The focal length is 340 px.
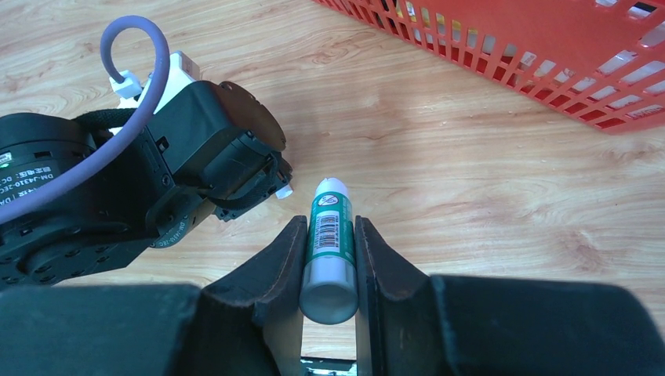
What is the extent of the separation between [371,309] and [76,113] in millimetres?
651

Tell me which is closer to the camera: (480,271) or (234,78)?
(480,271)

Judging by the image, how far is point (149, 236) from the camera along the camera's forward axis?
0.192m

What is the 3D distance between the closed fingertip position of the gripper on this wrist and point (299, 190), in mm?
266

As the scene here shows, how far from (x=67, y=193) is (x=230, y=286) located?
0.419 ft

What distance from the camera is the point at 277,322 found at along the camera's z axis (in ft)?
0.238

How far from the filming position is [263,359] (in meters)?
0.065

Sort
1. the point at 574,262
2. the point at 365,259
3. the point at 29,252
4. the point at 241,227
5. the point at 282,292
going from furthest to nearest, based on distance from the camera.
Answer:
the point at 241,227 → the point at 574,262 → the point at 29,252 → the point at 365,259 → the point at 282,292

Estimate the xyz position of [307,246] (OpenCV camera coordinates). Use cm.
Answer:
(-0.8, 2.3, 12.6)

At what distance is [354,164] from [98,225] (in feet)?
0.914

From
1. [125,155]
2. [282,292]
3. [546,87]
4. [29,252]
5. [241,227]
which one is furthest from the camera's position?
[241,227]

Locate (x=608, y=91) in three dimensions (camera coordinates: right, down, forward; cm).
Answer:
(20.6, -7.0, 24.5)

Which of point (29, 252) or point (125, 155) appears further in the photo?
point (125, 155)

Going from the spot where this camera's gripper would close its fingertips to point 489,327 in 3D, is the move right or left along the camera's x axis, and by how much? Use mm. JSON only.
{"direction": "right", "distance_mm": 21}

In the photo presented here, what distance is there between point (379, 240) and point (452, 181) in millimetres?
277

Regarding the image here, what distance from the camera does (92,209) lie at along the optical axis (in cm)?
15.9

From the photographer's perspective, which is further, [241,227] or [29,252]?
[241,227]

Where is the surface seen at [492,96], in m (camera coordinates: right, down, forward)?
(0.174, -0.096, 0.358)

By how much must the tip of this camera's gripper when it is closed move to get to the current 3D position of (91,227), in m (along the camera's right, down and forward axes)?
(-0.107, 0.002, 0.009)

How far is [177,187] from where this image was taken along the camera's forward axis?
7.47 inches

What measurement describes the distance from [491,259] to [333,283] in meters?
0.296

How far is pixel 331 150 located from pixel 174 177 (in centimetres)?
23.9

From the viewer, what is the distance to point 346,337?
1.244ft

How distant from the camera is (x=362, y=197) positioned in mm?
390

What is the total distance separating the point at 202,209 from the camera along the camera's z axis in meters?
0.234

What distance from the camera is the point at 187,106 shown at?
18.6 centimetres

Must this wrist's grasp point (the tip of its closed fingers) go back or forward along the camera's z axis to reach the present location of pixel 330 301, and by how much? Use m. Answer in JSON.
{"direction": "back", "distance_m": 0.045}
